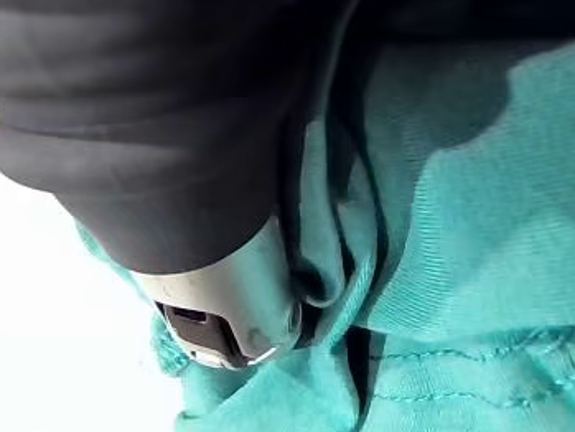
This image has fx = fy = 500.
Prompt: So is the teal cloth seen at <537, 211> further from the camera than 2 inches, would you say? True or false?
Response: True

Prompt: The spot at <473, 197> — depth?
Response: Approx. 3.0 inches

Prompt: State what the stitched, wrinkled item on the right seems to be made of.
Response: It seems to be made of soft, finely ribbed knit fabric.

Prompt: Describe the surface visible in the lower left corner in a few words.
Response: A plain, bright white surface

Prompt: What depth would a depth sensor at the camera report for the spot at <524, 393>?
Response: Approx. 3.3 inches

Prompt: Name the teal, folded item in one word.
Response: Cloth

